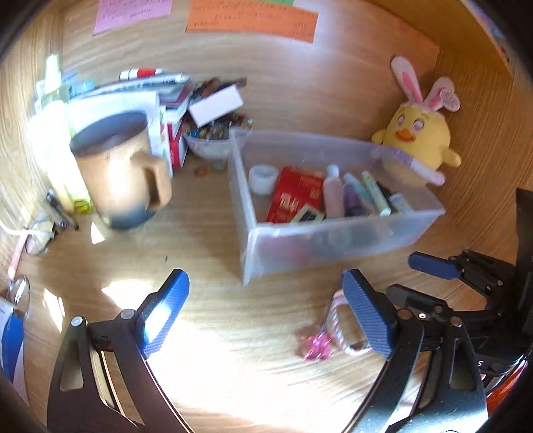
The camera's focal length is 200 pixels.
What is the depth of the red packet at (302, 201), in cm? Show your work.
True span ≈ 5.7 cm
Edge pixels: (274, 193), (320, 207)
Span in the image = √((320 − 274)² + (207 − 193)²) = 48 px
Distance from the camera = focal length × true span ÷ span in the image = 200 × 5.7 ÷ 48 = 23.8 cm
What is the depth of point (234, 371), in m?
0.124
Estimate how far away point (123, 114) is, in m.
0.160
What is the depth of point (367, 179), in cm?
29.6
